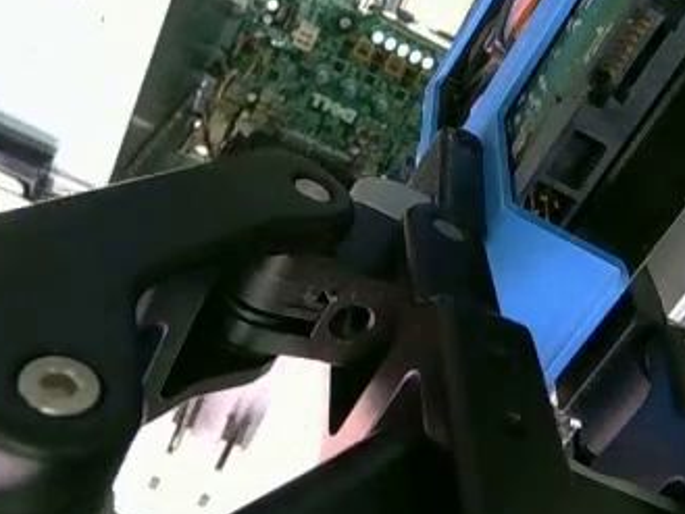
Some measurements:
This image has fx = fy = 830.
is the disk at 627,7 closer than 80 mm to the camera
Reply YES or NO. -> NO
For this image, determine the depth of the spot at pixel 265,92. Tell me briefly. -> Depth: 469 mm.
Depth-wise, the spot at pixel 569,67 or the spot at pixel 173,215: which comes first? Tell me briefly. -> Should be the spot at pixel 173,215.
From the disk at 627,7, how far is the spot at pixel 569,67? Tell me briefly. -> The distance is about 16 mm.
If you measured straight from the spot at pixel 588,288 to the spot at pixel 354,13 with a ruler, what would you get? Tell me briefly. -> The distance is about 343 mm.
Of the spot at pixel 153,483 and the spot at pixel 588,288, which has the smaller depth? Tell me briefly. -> Looks like the spot at pixel 588,288.
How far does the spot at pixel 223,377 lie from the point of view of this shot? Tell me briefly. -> It's about 107 mm away.
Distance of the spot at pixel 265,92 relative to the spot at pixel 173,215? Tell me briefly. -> Straight line: 384 mm.
